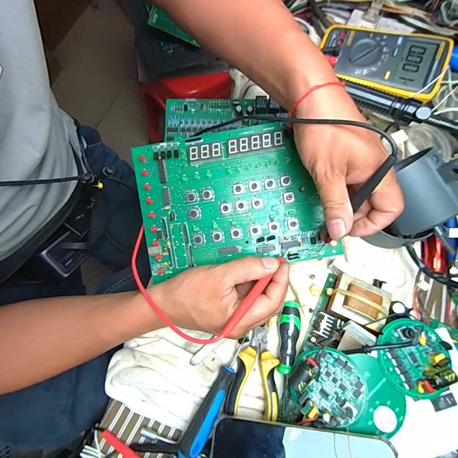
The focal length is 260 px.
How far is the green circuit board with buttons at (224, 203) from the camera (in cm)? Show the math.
Endpoints: (141, 214), (315, 186)
Actual size ≈ 19.9 cm
Size in pixels = √((315 − 141)² + (214 − 186)²) = 176 px
Depth = focal length × actual size ÷ size in pixels = 260 × 19.9 ÷ 176 = 29.4 cm
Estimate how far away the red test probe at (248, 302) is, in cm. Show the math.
Endpoints: (269, 275), (221, 336)
Actual size ≈ 7.6 cm
Size in pixels = √((269 − 221)² + (336 − 275)²) = 78 px
Depth = focal length × actual size ÷ size in pixels = 260 × 7.6 ÷ 78 = 25.3 cm
